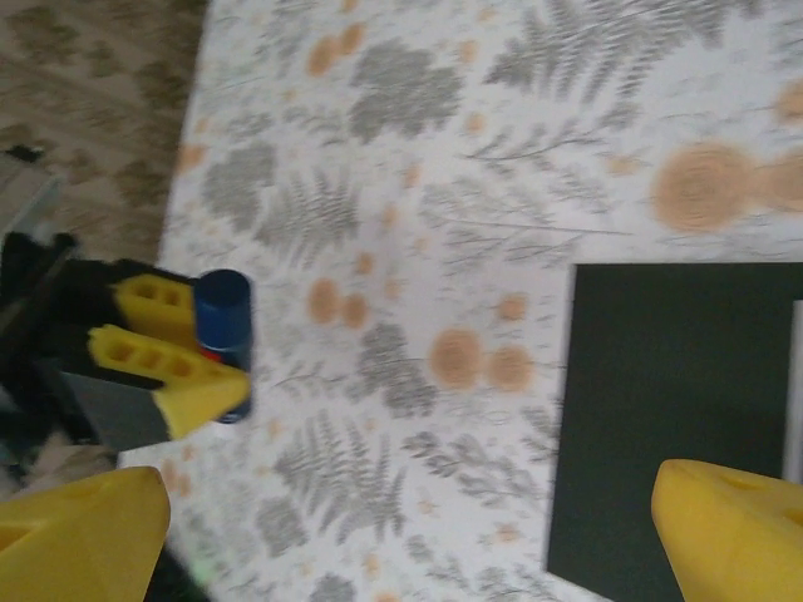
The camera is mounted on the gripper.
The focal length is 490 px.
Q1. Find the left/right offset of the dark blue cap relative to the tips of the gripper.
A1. 7.6 centimeters to the left

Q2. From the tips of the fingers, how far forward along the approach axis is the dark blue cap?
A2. roughly 11.5 centimeters

